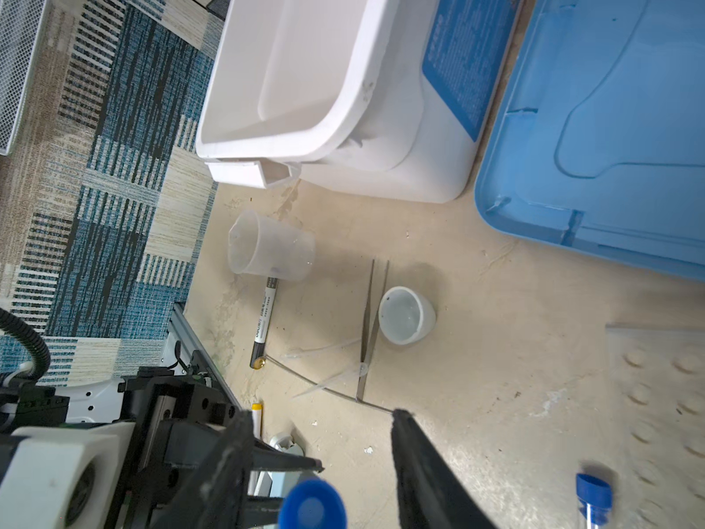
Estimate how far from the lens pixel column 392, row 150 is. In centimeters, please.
I'd estimate 18.7 centimeters.
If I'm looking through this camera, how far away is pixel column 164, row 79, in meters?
The depth is 0.619 meters.
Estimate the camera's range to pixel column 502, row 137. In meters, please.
0.260 meters from the camera.
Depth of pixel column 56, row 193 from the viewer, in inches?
It's roughly 21.4 inches from the lens.
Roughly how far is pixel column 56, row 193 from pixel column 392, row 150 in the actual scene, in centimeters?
approx 72.2 centimeters
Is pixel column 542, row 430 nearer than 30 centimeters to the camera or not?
Yes
